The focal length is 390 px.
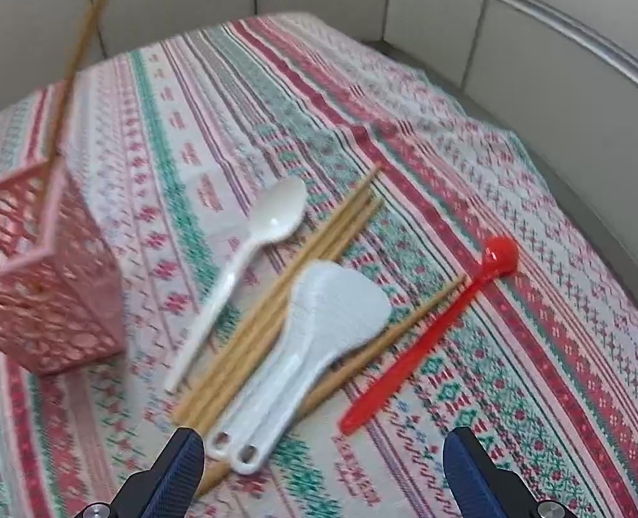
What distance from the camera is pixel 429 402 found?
196 mm

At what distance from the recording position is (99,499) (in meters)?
0.153

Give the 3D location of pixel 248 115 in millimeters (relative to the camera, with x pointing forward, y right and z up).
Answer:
(366, -69, 144)

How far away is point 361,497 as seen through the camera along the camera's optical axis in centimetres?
16.5

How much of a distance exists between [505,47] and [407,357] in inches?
32.89

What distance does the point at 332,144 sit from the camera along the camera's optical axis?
32.3 centimetres

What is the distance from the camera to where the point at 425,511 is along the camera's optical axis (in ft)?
0.525

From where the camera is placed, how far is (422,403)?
0.644 feet

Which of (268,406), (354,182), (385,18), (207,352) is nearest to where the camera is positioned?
(268,406)

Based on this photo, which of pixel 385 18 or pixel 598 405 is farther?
pixel 385 18

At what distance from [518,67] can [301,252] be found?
0.780m

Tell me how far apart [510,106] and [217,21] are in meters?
0.757

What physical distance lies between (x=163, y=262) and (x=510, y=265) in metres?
0.240

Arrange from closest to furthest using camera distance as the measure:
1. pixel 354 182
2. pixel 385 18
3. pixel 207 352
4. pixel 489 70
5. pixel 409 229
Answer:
pixel 207 352
pixel 409 229
pixel 354 182
pixel 489 70
pixel 385 18

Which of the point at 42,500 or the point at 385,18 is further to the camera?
the point at 385,18

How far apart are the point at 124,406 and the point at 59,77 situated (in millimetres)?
988

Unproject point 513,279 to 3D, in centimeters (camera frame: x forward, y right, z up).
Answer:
(25.1, 13.6, -1.0)

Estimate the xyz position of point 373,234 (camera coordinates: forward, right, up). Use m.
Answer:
(0.266, 0.037, 0.017)

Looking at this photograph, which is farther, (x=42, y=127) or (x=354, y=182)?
(x=42, y=127)

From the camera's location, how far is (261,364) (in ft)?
0.675

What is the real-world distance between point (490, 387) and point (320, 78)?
367mm

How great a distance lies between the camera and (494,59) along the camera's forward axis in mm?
771

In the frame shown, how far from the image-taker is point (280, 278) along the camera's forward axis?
0.772 feet
